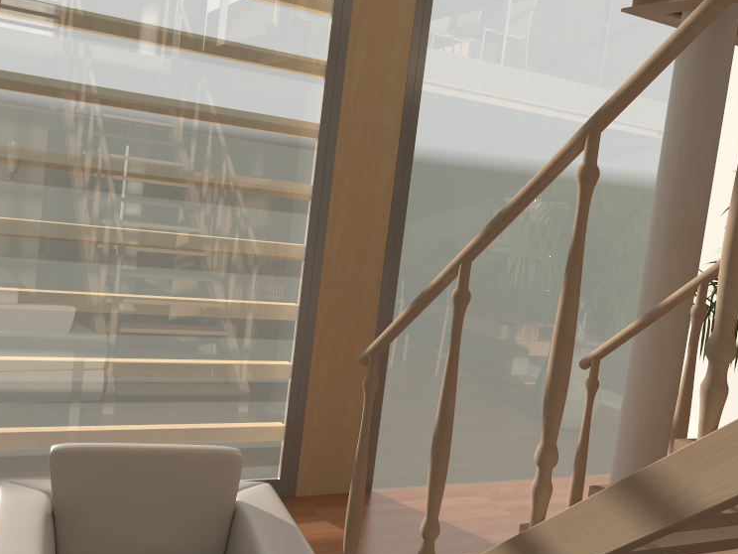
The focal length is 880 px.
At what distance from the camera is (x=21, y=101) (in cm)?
372

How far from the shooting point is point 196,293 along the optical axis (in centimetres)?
419

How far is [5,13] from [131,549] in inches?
89.9

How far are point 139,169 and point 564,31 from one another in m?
2.56

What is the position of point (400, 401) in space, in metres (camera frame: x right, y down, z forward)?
(0.17, 0.69, 4.84)

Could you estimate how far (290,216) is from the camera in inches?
172

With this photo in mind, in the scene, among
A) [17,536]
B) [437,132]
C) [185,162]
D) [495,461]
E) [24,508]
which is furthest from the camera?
[495,461]

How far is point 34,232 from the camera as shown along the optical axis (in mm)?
3815

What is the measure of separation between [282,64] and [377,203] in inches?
33.7

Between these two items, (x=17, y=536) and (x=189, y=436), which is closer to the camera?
(x=17, y=536)

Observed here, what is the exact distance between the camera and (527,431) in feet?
17.4

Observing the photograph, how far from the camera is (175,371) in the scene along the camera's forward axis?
4196mm

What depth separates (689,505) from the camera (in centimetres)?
161

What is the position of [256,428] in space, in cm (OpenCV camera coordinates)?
(-57, 76, 444)

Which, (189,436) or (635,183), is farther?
(635,183)

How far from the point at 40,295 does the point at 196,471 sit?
1.53 m

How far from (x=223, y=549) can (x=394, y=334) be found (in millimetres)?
870

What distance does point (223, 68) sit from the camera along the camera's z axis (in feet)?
13.5

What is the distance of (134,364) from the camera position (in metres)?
4.10

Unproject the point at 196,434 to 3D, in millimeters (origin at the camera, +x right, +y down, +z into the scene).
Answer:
(-839, 768, 4290)

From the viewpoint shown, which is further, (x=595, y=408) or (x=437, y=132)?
(x=595, y=408)

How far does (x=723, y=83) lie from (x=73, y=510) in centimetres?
264

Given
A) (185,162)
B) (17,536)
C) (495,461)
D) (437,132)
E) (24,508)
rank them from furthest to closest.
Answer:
(495,461) → (437,132) → (185,162) → (24,508) → (17,536)
